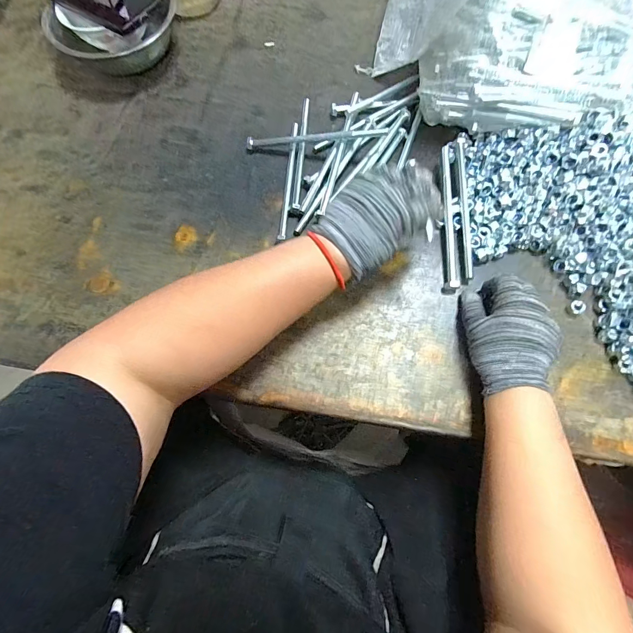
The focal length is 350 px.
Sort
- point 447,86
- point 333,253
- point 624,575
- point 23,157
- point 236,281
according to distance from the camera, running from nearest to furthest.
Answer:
point 236,281 → point 333,253 → point 447,86 → point 23,157 → point 624,575

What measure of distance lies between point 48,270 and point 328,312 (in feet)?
1.179

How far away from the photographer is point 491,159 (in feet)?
1.475

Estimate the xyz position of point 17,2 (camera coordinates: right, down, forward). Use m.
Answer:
(-0.507, -0.531, 0.594)

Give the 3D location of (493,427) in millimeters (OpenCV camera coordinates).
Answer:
(167, 105, 329)

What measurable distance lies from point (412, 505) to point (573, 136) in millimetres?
480

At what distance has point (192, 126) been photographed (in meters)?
0.513

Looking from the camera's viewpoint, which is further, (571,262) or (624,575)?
(624,575)

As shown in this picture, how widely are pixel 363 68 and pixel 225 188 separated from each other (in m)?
0.286

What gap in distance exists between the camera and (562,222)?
0.402 m

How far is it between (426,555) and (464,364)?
208 mm

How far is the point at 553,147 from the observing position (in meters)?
0.423

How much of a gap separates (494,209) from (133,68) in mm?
565

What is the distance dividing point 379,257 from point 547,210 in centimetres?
23.1

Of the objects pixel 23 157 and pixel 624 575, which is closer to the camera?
pixel 23 157

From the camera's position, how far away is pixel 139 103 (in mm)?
525

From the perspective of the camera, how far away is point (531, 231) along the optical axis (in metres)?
0.416

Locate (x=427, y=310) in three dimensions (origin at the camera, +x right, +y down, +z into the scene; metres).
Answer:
(0.131, -0.007, 0.412)

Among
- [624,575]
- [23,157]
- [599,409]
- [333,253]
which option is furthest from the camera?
[624,575]

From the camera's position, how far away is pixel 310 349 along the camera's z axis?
40.4 cm

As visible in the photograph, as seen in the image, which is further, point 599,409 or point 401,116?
point 401,116

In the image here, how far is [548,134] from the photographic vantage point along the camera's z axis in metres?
0.429

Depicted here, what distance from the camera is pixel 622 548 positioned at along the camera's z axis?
2.252 feet
